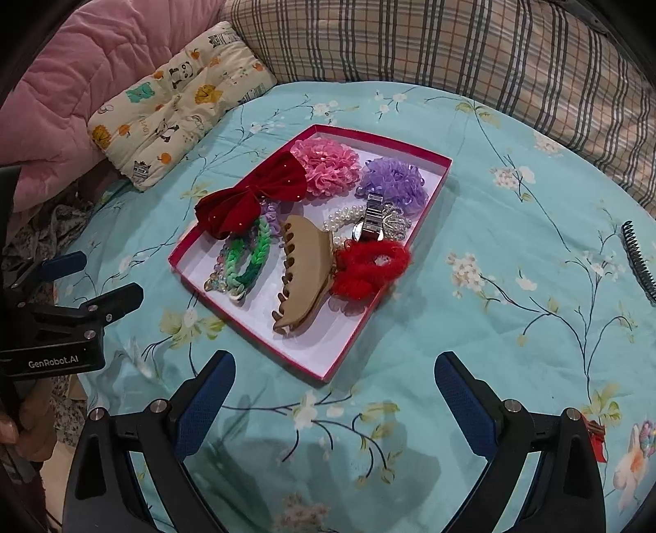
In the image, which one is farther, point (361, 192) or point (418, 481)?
point (361, 192)

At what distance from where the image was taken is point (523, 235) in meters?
0.232

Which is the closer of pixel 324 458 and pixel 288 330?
pixel 324 458

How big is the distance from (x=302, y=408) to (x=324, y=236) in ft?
0.470

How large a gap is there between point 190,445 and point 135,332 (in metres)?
0.229

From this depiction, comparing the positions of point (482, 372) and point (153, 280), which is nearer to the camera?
point (482, 372)

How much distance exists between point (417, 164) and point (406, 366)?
253mm

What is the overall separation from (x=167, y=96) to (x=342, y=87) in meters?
0.396

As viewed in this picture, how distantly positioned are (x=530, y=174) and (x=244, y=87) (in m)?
0.605

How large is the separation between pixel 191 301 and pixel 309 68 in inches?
21.29

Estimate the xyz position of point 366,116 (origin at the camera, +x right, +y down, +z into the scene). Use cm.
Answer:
(5.5, -26.8, 34.6)

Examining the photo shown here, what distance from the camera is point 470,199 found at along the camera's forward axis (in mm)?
266

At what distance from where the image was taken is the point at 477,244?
23.5 centimetres

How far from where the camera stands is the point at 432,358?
18.4cm

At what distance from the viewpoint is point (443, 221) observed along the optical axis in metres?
0.252

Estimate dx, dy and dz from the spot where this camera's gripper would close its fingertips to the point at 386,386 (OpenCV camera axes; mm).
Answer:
(40, 43, 48)

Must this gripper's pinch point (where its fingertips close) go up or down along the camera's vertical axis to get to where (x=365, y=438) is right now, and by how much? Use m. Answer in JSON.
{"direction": "down", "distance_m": 0.076}

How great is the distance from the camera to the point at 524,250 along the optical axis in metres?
0.224

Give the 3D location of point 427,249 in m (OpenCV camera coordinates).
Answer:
(0.094, -0.032, 0.236)

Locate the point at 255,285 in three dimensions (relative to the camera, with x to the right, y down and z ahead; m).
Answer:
(-0.074, 0.004, 0.237)

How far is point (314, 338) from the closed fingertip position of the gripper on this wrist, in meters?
0.078

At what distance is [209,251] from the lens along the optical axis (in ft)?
0.879

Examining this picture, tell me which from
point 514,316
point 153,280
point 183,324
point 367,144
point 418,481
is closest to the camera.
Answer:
point 418,481

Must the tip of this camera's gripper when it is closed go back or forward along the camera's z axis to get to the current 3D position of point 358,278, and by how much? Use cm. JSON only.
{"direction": "forward", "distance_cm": 6.7}

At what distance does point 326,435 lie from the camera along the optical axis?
157 mm

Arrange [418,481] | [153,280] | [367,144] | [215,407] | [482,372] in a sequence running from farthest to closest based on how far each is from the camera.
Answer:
[367,144] → [153,280] → [482,372] → [418,481] → [215,407]

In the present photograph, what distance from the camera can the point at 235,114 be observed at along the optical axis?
0.433 m
